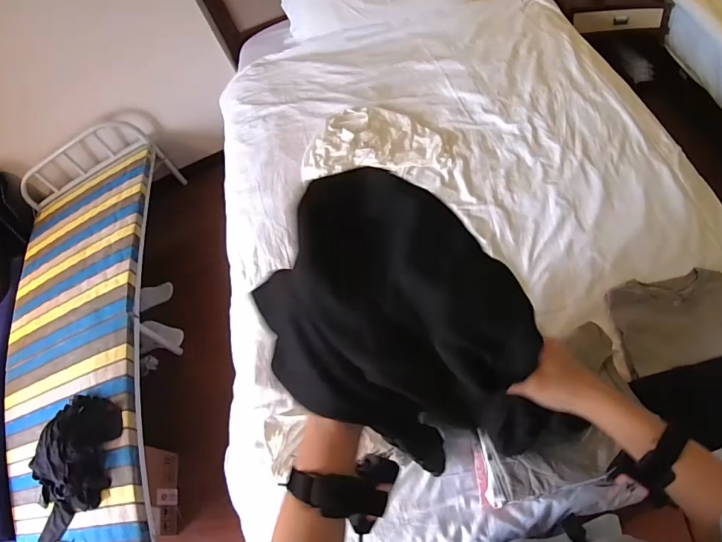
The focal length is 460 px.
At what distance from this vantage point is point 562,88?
1.14 m

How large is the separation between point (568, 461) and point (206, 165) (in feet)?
6.63

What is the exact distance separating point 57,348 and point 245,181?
0.93m

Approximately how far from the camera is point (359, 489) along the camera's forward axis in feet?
1.07

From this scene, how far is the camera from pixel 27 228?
1898mm

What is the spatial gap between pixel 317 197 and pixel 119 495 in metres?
1.21

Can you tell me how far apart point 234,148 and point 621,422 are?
1298 mm

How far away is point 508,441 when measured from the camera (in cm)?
50.9

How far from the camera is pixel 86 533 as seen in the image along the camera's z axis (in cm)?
104.1

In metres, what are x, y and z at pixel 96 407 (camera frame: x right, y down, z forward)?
(-0.841, 0.394, 1.210)

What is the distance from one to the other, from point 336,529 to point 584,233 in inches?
32.47

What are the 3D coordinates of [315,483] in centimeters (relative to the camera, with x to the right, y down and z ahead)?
(-3.7, 15.9, 31.8)

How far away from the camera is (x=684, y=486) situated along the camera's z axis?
27.2cm

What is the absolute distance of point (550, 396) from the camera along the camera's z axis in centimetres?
35.8

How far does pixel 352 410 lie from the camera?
334mm

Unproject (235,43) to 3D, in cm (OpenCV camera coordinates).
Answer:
(-54.2, -98.0, 172.3)

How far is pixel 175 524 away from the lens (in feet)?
4.35

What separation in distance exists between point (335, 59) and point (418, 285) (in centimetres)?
134.1
